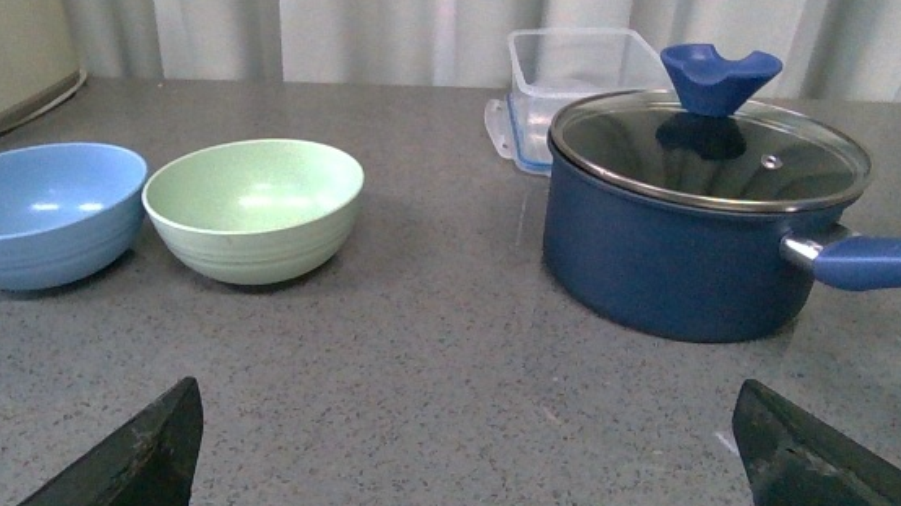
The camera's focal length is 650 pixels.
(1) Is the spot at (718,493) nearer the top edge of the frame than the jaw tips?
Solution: No.
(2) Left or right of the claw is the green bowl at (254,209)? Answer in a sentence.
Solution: The lateral correction needed for the green bowl at (254,209) is to the left.
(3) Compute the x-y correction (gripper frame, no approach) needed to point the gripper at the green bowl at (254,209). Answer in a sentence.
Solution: The gripper should go 113 millimeters to the left and 134 millimeters down.
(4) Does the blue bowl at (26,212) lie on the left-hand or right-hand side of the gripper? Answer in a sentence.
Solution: The side of the gripper that the blue bowl at (26,212) is on is the left.
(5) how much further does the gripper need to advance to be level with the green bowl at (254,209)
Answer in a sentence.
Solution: Along where the gripper points, the separation between its tips and the green bowl at (254,209) is 334 millimeters.
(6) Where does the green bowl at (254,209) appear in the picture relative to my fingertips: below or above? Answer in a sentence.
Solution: The green bowl at (254,209) appears above the fingertips in the picture.
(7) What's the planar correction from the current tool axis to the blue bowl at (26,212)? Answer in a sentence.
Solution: The gripper should go 265 millimeters to the left and 127 millimeters down.
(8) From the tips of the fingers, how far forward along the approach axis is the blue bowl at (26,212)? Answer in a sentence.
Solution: Along the tool axis, the blue bowl at (26,212) sits beyond the tool tip by 316 millimeters.
